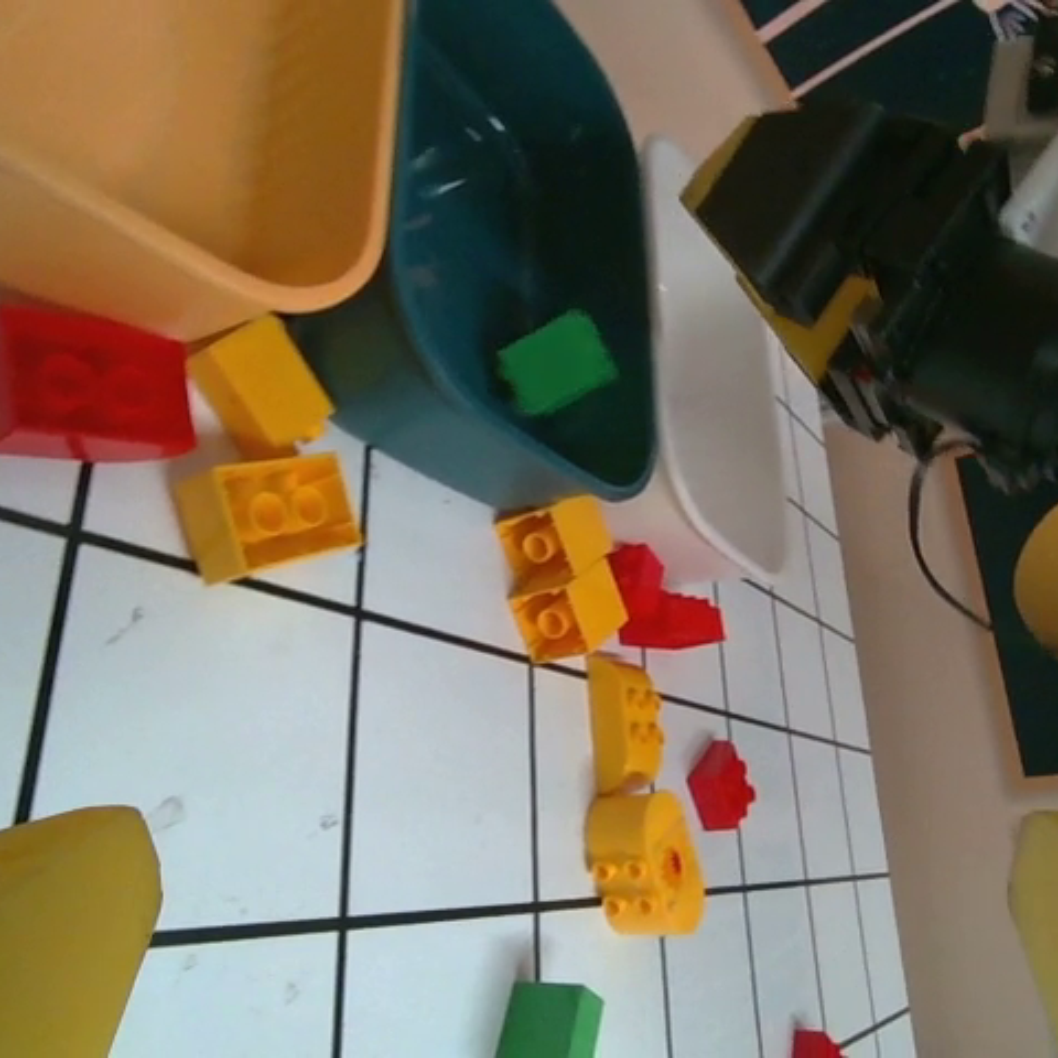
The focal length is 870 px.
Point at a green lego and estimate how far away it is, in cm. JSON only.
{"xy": [554, 1019], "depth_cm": 30.6}
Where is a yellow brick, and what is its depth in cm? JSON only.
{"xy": [270, 402], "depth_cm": 27.4}
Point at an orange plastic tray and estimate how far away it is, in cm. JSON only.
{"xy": [166, 166], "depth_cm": 27.7}
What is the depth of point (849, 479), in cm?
90.9
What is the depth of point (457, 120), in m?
0.43
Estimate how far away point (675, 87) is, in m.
0.58
